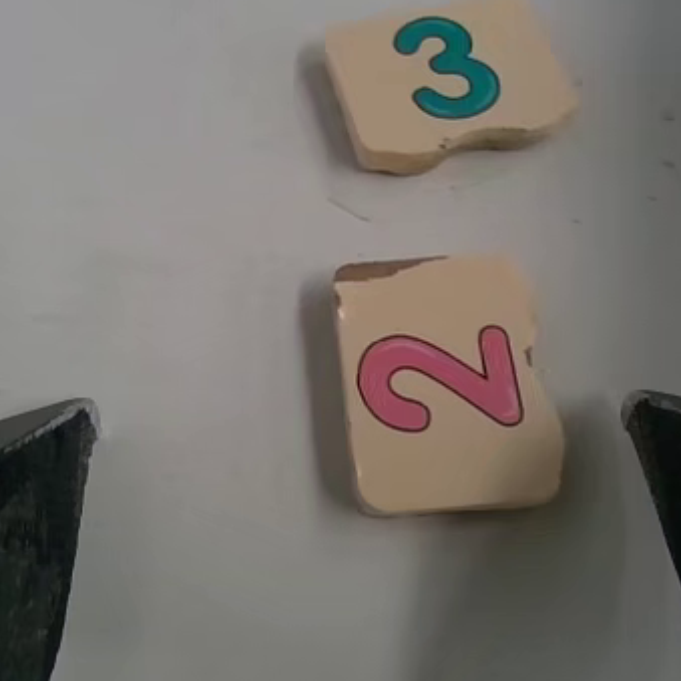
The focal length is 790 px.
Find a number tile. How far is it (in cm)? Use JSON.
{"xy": [452, 420], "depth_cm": 10.1}
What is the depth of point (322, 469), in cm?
9.9
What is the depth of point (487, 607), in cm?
9.3
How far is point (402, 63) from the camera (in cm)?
12.3
